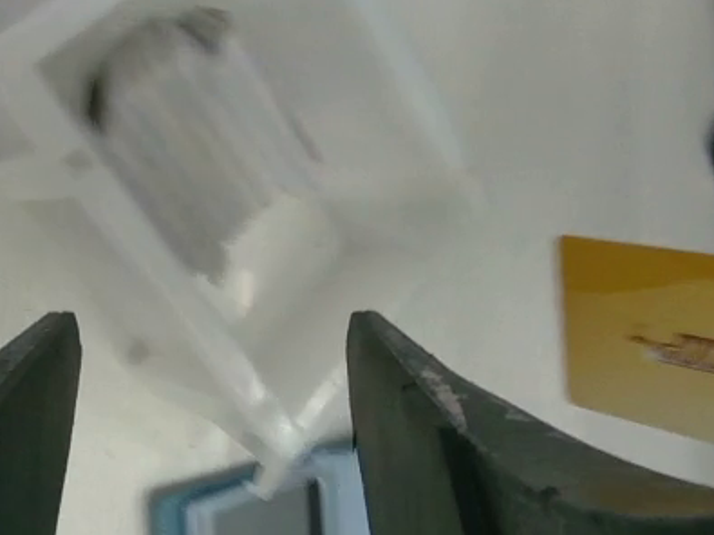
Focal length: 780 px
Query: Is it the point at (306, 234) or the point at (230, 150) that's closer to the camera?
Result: The point at (230, 150)
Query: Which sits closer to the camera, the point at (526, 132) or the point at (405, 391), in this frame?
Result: The point at (405, 391)
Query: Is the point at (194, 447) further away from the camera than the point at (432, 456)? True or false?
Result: True
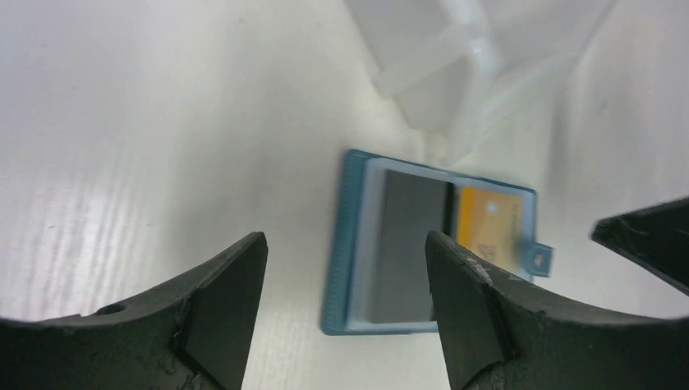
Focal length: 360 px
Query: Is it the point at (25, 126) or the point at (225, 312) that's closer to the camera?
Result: The point at (225, 312)
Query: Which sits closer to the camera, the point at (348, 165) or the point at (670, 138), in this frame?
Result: The point at (348, 165)
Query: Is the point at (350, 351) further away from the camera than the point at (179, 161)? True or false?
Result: True
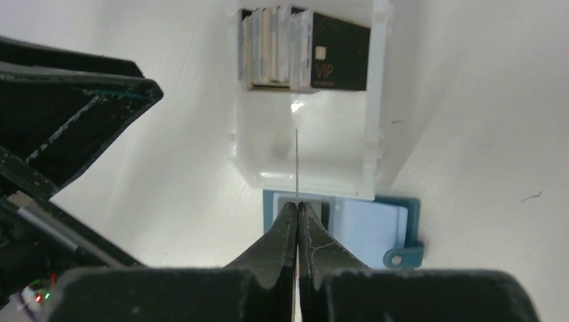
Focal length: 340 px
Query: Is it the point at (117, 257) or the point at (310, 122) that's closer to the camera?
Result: The point at (310, 122)
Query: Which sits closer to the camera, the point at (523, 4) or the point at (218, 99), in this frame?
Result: The point at (523, 4)
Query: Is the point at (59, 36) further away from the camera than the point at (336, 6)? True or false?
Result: True
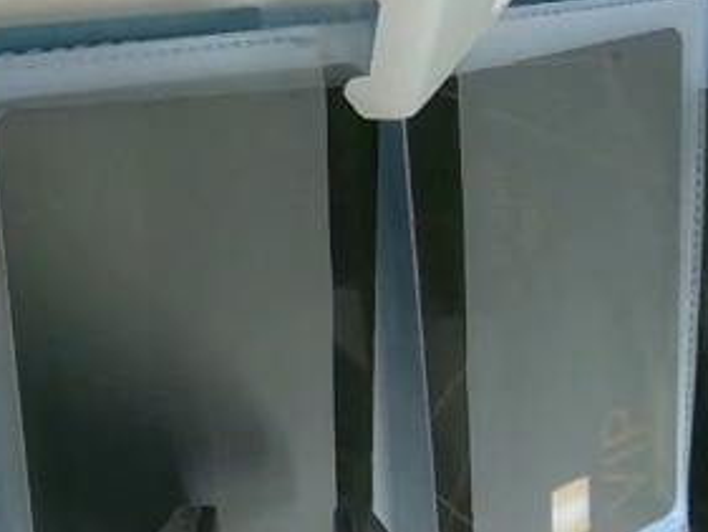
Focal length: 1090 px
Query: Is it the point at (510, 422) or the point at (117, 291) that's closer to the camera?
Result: The point at (117, 291)
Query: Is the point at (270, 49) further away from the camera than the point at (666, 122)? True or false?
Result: False
